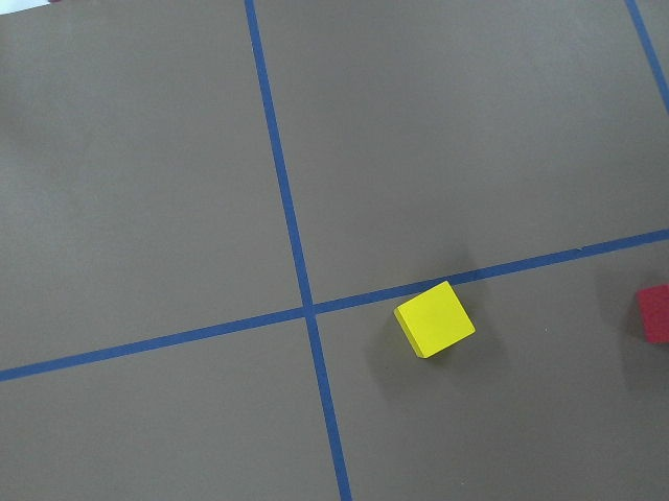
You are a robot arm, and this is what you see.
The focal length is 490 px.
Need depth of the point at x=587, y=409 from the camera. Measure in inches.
About 17.7 in.
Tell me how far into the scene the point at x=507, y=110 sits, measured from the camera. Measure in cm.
Roughly 50.7 cm from the viewpoint.
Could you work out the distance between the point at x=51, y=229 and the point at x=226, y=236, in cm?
~18.3 cm
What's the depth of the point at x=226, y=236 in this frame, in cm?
49.3 cm or so.
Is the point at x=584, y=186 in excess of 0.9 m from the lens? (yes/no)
no
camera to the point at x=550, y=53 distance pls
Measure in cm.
Close to 51.7 cm.
